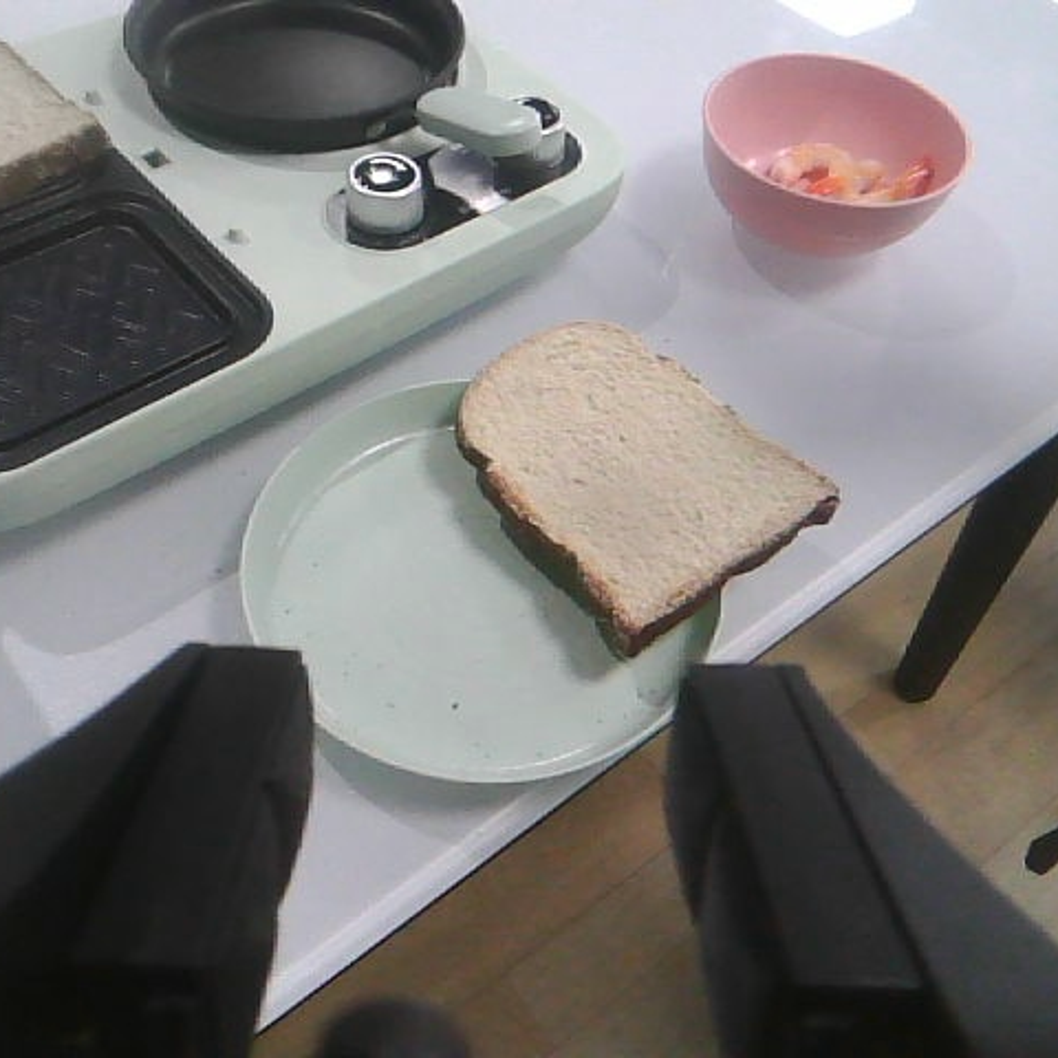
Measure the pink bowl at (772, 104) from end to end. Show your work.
Actual size: about 13.5 cm
Endpoints: (706, 154), (968, 154)
Apparent size = 968 - 706 = 262 px
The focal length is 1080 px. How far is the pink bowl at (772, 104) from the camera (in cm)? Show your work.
Depth = focal length * actual size / apparent size = 1080 * 13.5 / 262 = 55.6 cm
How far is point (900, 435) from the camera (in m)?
0.497
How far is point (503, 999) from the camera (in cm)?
107.9
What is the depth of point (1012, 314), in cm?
55.4
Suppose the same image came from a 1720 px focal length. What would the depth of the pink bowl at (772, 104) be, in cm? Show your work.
Depth = focal length * actual size / apparent size = 1720 * 13.5 / 262 = 88.6 cm
